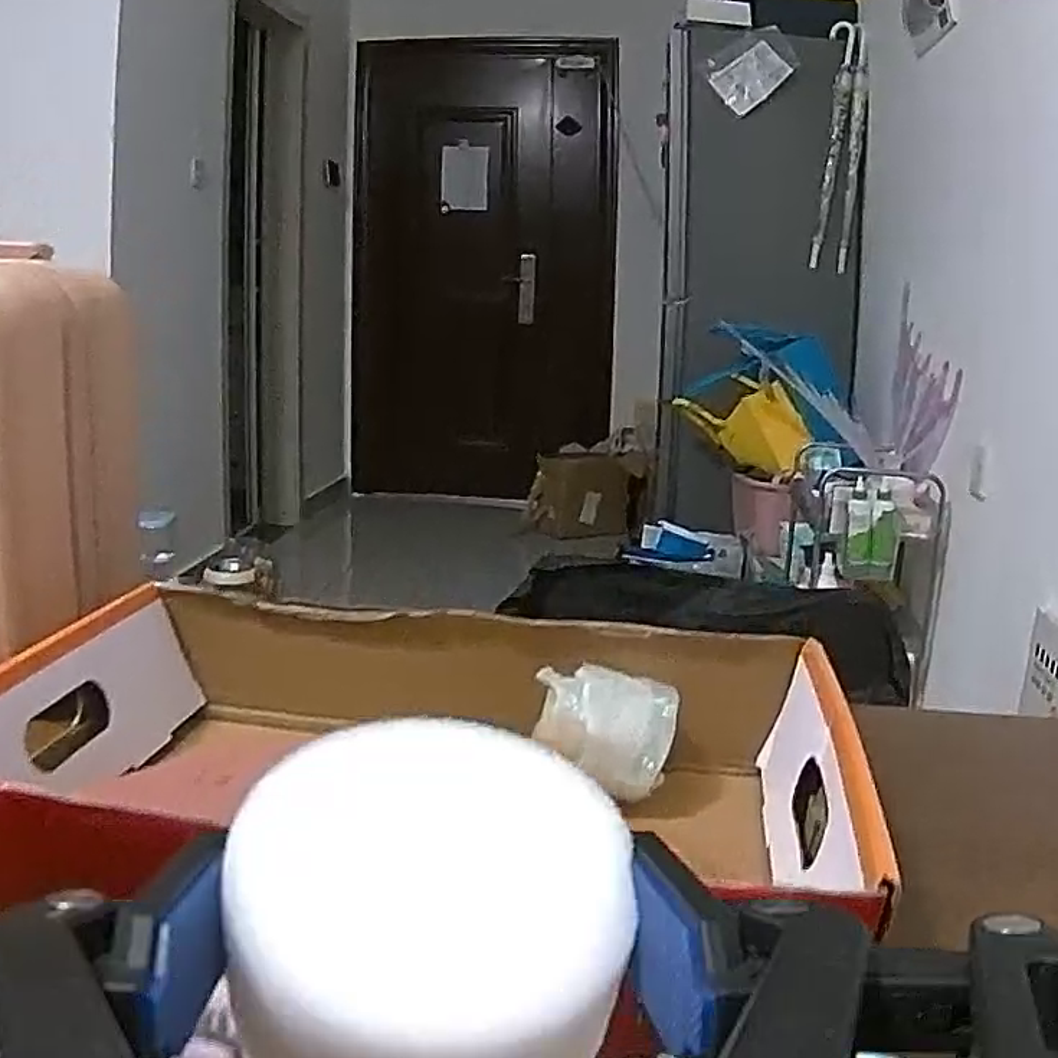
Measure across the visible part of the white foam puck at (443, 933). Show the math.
Real size ≈ 4.8 cm
Endpoints: (226, 933), (634, 933)
Apparent size = 634 - 226 = 408 px
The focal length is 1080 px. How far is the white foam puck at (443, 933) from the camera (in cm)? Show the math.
Distance = focal length · real size / apparent size = 1080 · 4.8 / 408 = 12.7 cm
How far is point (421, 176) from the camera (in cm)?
462.9
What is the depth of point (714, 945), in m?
0.101
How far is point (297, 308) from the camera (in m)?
4.048
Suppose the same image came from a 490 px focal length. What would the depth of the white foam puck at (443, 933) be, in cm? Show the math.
Distance = focal length · real size / apparent size = 490 · 4.8 / 408 = 5.8 cm
